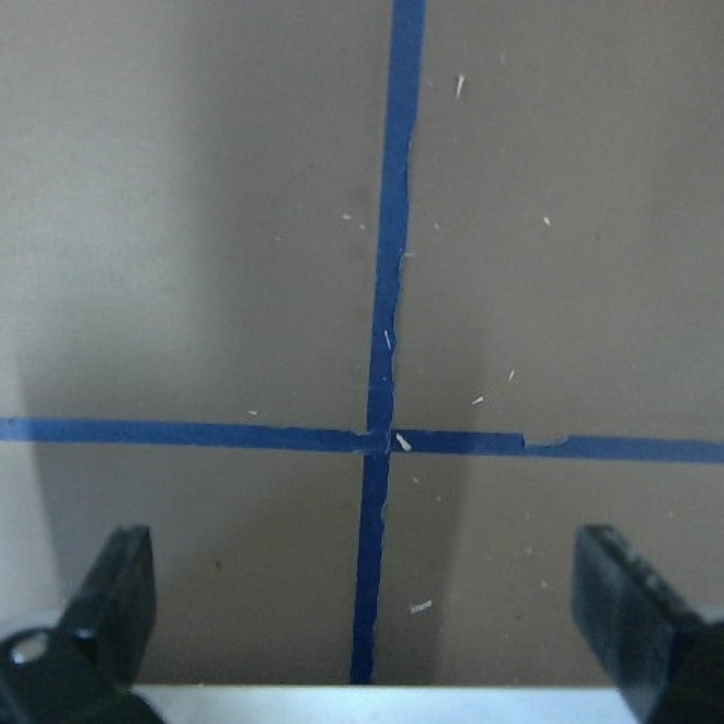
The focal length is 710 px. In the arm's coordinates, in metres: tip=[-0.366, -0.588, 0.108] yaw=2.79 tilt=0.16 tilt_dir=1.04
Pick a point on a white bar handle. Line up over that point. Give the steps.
White bar handle: pixel (361, 703)
Going straight down, the gripper lands at: (357, 363)
Offset right in the image ~ 0.002 m
Offset up in the image ~ -0.106 m
Image right, in the arm's axes = (cos(yaw), sin(yaw)) = (cos(2.79), sin(2.79)) = (-0.939, 0.344)
Image up, in the arm's axes = (-sin(yaw), cos(yaw)) = (-0.344, -0.939)
Move = offset right * image right + offset up * image up = 0.002 * (-0.939, 0.344) + (-0.106) * (-0.344, -0.939) = (0.035, 0.100) m
New position = tip + move = (-0.366, -0.588) + (0.035, 0.100) = (-0.331, -0.488) m
Distance to move = sqrt(0.035**2 + 0.100**2) = 0.106 m
Lined up before moving (within 0.02 m)? 0.106 >= 0.02, so no
